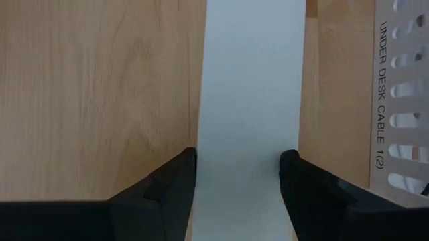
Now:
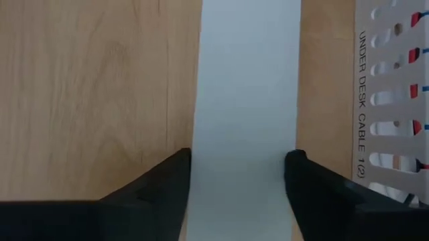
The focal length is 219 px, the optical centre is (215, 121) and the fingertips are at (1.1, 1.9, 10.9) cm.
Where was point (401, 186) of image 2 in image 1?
[420, 176]
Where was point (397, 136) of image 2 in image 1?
[416, 128]
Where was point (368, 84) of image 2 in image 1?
[388, 75]
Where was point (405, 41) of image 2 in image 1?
[427, 32]
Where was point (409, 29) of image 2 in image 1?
out of view
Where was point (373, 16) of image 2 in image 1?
[396, 7]
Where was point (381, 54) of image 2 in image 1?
[402, 46]
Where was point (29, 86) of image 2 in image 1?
[59, 85]
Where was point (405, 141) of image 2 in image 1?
[424, 132]
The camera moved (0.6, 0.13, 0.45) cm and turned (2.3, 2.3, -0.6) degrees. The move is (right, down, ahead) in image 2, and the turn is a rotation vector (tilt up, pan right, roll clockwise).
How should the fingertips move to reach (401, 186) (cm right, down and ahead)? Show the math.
Same point in image 1: (420, 176)
Lens distortion: small
With the camera's turn undone = (420, 176) rotated by (-2.3, -2.3, 0.6) degrees = (406, 185)
Shift in x = 406 - 401 = 5 px, too small to triangulate
Depth by eye ≈ 9.0 cm
Right of the camera = (x - centre x) · depth / focal length = (401 - 215) · 9.0 / 219 = 7.6 cm
Down from the camera = (y - centre y) · depth / focal length = (186 - 121) · 9.0 / 219 = 2.7 cm
From the fingertips = (right, down, depth) - fingertips = (7.6, 2.7, 9.0) - (1.1, 1.9, 10.9) = (6.5, 0.8, -1.9) cm
Would the fingertips close on that exact spot? no
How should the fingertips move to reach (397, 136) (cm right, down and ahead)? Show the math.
Same point in image 1: (416, 128)
Lens distortion: small
With the camera's turn undone = (416, 128) rotated by (-2.3, -2.3, 0.6) degrees = (401, 138)
Shift in x = 401 - 397 = 4 px, too small to triangulate
Depth by eye ≈ 9.4 cm
Right of the camera = (x - centre x) · depth / focal length = (397 - 215) · 9.4 / 219 = 7.8 cm
Down from the camera = (y - centre y) · depth / focal length = (136 - 121) · 9.4 / 219 = 0.6 cm
From the fingertips = (right, down, depth) - fingertips = (7.8, 0.6, 9.4) - (1.1, 1.9, 10.9) = (6.7, -1.3, -1.5) cm
Would the fingertips close on that exact spot? no
